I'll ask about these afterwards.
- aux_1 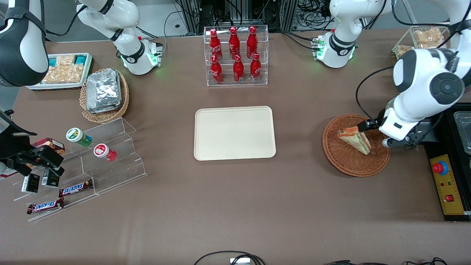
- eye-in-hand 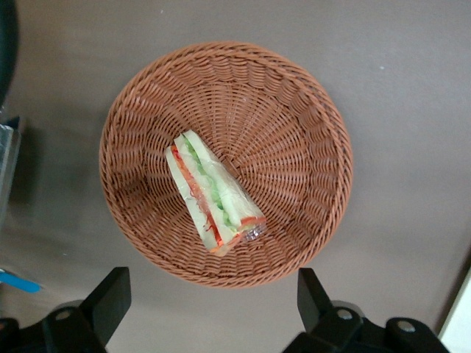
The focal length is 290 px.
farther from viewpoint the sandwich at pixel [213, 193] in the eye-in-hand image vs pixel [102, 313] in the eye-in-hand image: the sandwich at pixel [213, 193] in the eye-in-hand image
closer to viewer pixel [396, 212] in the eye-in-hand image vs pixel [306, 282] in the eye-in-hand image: pixel [306, 282] in the eye-in-hand image
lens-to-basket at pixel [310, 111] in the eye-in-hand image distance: 12 inches
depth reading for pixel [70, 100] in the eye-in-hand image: 15 inches
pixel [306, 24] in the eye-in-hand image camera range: 13 inches
